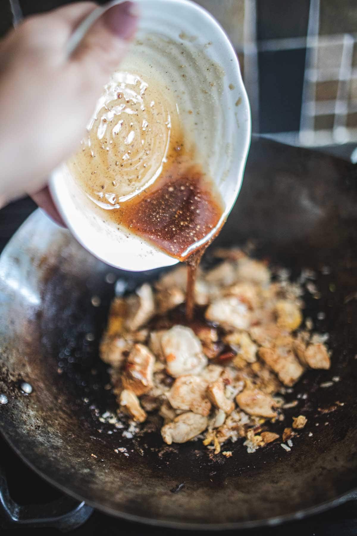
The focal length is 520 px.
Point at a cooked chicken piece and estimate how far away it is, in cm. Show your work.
Position in the image: (182, 351)
Opposite edges: (172, 327), (192, 373)
Size in pixels = √((192 - 172)² + (373 - 327)²) = 50 px
Physical size ≈ 4.1 cm
Depth = focal length × physical size / size in pixels = 520 × 4.1 / 50 = 42.6 cm
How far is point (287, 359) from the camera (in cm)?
41.5
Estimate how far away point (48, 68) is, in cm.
26.3
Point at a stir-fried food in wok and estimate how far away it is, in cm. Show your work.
Position in the image: (213, 353)
Opposite edges: (105, 361), (322, 339)
Size in pixels = √((322 - 105)² + (361 - 339)²) = 218 px
Physical size ≈ 18.1 cm
Depth = focal length × physical size / size in pixels = 520 × 18.1 / 218 = 43.2 cm
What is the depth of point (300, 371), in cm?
41.1
